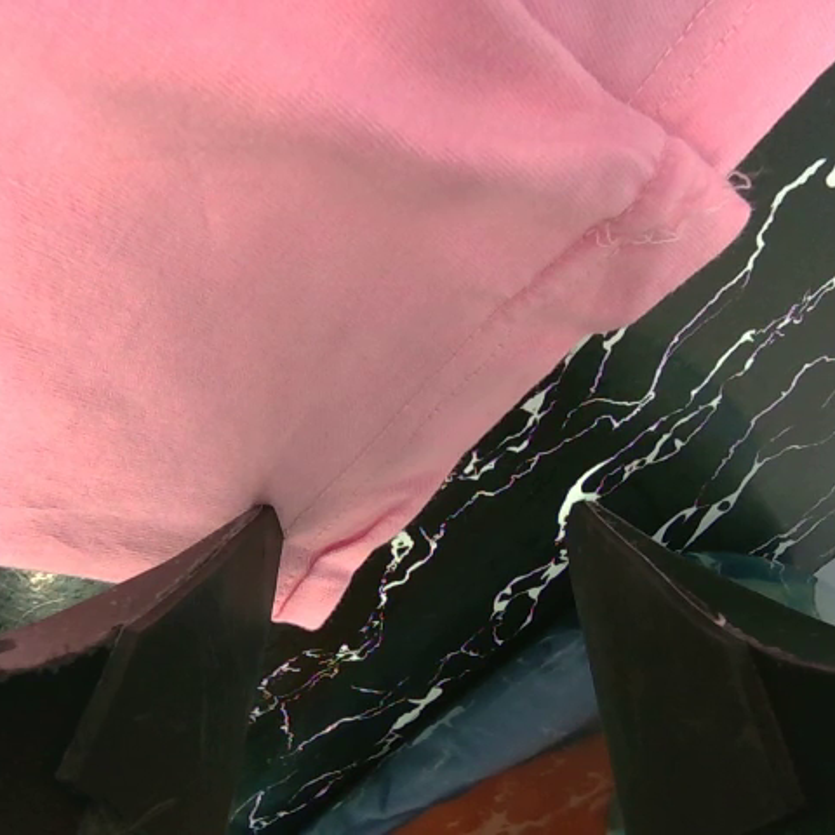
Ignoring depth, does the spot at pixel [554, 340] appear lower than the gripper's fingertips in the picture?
No.
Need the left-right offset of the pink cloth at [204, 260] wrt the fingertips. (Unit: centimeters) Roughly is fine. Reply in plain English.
Should be 3cm left.
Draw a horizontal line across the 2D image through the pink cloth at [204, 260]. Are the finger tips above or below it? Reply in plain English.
The finger tips appear below the pink cloth at [204, 260] in the 2D image.
